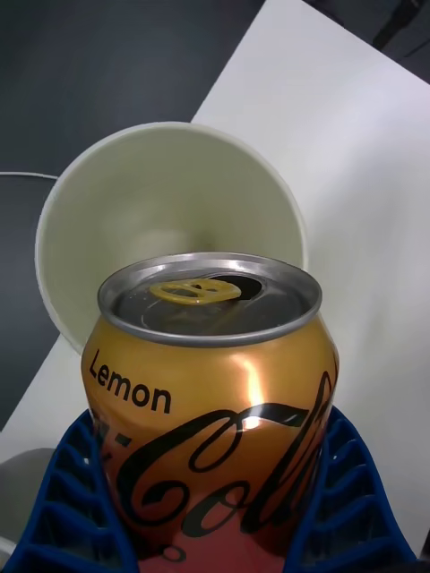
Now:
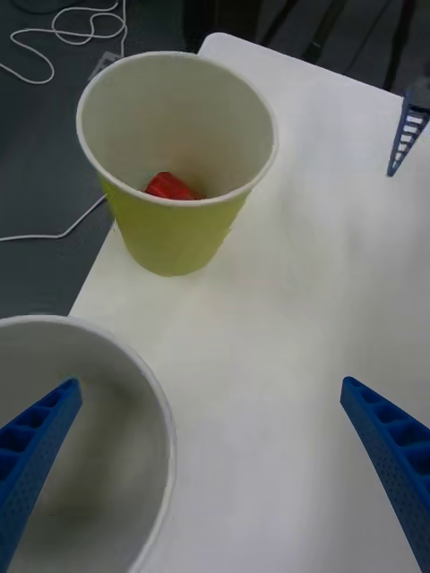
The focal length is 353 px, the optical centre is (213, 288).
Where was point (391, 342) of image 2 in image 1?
[380, 450]
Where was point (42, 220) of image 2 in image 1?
[50, 156]
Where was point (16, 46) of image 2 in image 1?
out of view
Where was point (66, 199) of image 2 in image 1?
[80, 135]
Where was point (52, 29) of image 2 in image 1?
out of view
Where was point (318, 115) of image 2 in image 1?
[382, 143]
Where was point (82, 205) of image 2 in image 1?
hidden
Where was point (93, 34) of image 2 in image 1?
out of view
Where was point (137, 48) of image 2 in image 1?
out of view
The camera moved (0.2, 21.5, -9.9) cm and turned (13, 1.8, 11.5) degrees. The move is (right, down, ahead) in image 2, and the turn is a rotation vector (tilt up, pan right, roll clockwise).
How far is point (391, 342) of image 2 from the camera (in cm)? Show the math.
Match in image 1: (380, 450)
Lens distortion: small
Without the rotation = (380, 450) rotated by (-13, -1.8, -11.5) degrees = (428, 513)
Disparity in y = 513 − 342 = 171 px
Pixels from centre = 513 − 288 = 225 px
Depth = (focal length × move down − pixels from centre × move ahead) ÷ disparity = (353 × 21.5 − 225 × (-9.9)) ÷ 171 = (7589.5 − (-2227.5)) ÷ 171 = 9817 ÷ 171 = 57.4 cm
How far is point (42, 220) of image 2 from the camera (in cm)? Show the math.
Match in image 1: (50, 156)
Lens distortion: small
Without the rotation = (50, 156) rotated by (-13, -1.8, -11.5) degrees = (30, 274)
Disparity in y = 274 − 220 = 54 px
Pixels from centre = 274 − 288 = -14 px
Depth = (focal length × move down − pixels from centre × move ahead) ÷ disparity = (353 × 21.5 − (-14) × (-9.9)) ÷ 54 = (7589.5 − 138.6) ÷ 54 = 7450.9 ÷ 54 = 138.0 cm
